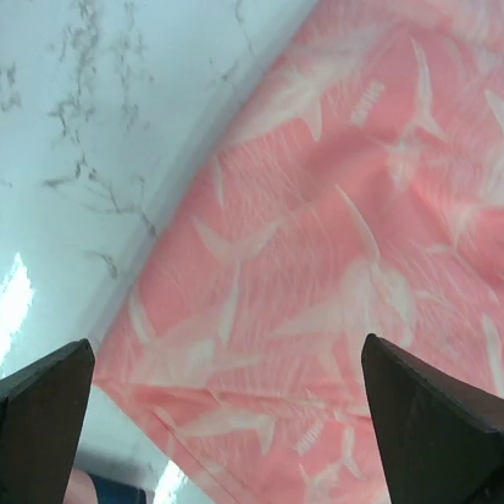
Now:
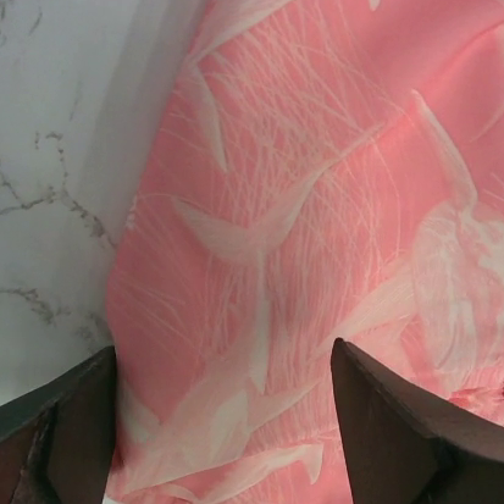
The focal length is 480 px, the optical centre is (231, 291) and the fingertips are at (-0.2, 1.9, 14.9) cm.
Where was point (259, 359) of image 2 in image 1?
[226, 324]
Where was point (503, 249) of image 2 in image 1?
[399, 292]
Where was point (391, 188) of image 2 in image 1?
[325, 241]
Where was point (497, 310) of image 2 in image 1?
[399, 337]
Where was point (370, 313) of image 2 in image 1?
[310, 322]
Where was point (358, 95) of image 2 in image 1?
[305, 184]
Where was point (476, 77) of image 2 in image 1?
[375, 183]
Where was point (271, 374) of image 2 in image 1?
[233, 337]
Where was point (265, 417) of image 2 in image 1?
[225, 365]
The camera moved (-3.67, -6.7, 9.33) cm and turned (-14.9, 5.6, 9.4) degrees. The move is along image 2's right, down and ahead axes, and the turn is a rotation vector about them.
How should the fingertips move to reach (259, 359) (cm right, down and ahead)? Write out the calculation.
Match in image 1: (226, 324)
Lens distortion: small
Without the rotation = (226, 324) rotated by (14.9, -5.6, -9.4) degrees = (174, 203)
Disparity in y = 203 - 359 = -156 px
Pixels from centre = 203 - 291 = -88 px
Depth = (focal length × move down - pixels from centre × move ahead) / disparity = (480 × (-6.7) - (-88) × 9.33) / (-156) = (-3216 - (-821.04)) / (-156) = -2394.96 / (-156) = 15.4 cm
Right of the camera = (x - centre x) × depth / focal length = (259 - 231) × 15.4 / 480 = 0.9 cm
Down from the camera = (y - centre y) × depth / focal length = (359 - 291) × 15.4 / 480 = 2.2 cm
Offset = (right, down, depth) - fingertips = (0.9, 2.2, 15.4) - (-0.2, 1.9, 14.9) = (1.1, 0.3, 0.5) cm
Is that point where the fingertips would close? yes
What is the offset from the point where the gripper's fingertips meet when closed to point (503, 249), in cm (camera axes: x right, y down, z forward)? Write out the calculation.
Match in image 1: (399, 292)
Lens distortion: small
Without the rotation = (399, 292) rotated by (14.9, -5.6, -9.4) degrees = (341, 142)
Disparity in x = 341 - 503 = -162 px
Pixels from centre = 341 - 231 = 110 px
Depth = (focal length × move right - pixels from centre × move ahead) / disparity = (480 × (-3.67) - 110 × 9.33) / (-162) = (-1761.6 - 1026.3) / (-162) = -2787.9 / (-162) = 17.2 cm
Right of the camera ≈ 9.9 cm
Down from the camera ≈ -1.5 cm
Offset = (right, down, depth) - fingertips = (9.9, -1.5, 17.2) - (-0.2, 1.9, 14.9) = (10.1, -3.4, 2.3) cm
Is that point where the fingertips would close? no
